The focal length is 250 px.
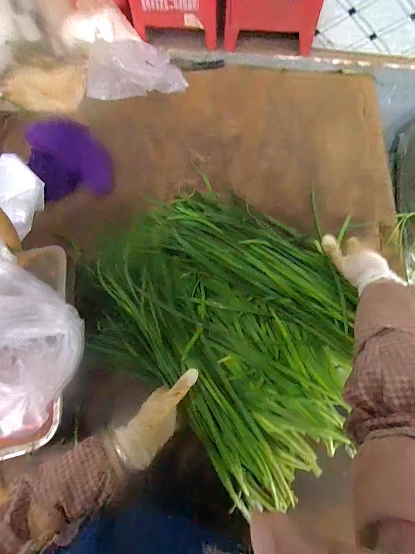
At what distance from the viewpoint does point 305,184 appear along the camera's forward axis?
669mm

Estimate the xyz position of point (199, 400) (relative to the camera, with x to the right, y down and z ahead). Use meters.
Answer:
(-0.012, 0.191, 0.394)

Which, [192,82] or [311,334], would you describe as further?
[192,82]

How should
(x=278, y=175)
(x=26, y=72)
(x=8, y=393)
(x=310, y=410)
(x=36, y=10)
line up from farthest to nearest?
1. (x=26, y=72)
2. (x=36, y=10)
3. (x=278, y=175)
4. (x=310, y=410)
5. (x=8, y=393)

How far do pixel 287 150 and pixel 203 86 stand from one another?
41.1 centimetres

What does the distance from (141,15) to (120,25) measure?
0.10 metres

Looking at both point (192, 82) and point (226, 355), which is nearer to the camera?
point (226, 355)

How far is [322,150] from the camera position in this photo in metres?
0.70

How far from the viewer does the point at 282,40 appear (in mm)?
900

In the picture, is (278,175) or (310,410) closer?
(310,410)

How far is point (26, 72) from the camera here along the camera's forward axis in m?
0.93

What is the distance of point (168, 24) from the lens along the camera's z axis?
35.35 inches

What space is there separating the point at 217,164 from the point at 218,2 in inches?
22.89

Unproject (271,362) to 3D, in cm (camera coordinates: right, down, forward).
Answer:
(10.5, 14.2, 42.1)

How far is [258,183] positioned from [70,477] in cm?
67.6

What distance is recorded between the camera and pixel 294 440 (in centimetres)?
39.8

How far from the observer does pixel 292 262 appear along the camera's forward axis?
1.492 feet

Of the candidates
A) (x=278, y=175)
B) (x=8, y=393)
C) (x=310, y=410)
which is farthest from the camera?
(x=278, y=175)

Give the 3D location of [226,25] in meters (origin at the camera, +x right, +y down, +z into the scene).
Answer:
(0.065, -0.862, 0.872)

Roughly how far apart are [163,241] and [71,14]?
2.998ft

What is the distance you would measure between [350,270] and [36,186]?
71.2 centimetres

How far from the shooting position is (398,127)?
3.196 feet

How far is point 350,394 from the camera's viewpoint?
10.52 inches
